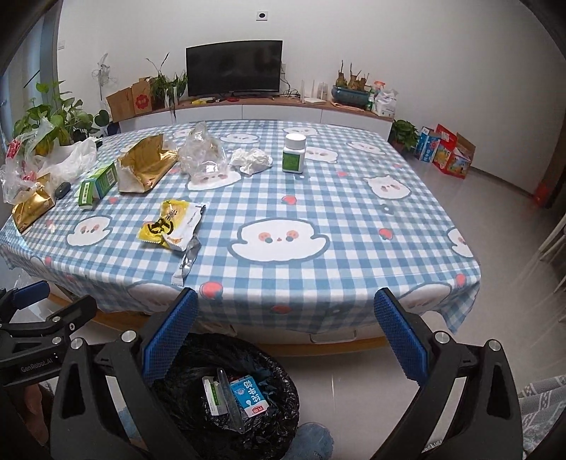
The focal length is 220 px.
Input: Based on the photo, is the white pill bottle too wide to grip with fingers that open to 76 millimetres?
Options: Yes | No
Output: No
Input: The blue checked cloth at (297, 251) doesn't move. Which direction in the frame, up or down, does the white pill bottle have to travel to reach it?
Options: down | up
Output: down
